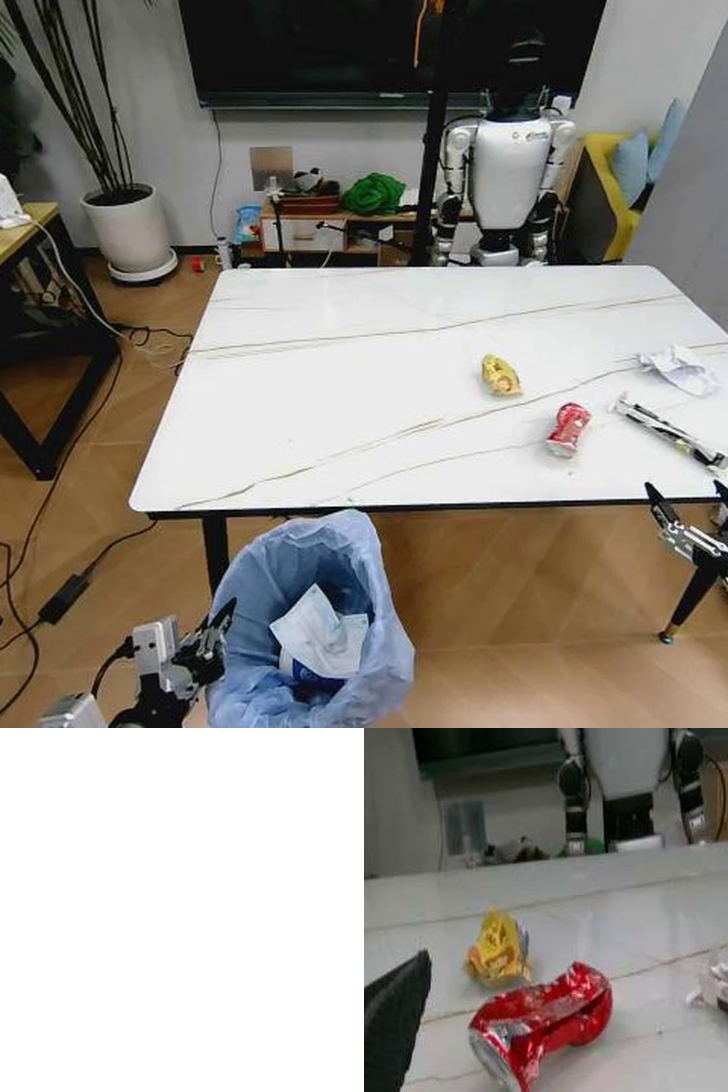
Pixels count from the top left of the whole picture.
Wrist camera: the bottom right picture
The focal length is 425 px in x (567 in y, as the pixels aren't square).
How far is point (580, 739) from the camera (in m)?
1.023
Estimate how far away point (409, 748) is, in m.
2.505
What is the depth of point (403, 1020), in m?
0.101
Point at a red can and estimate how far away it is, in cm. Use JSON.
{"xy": [540, 1023], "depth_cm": 31.4}
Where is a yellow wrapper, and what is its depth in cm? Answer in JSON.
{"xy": [498, 949], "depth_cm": 48.9}
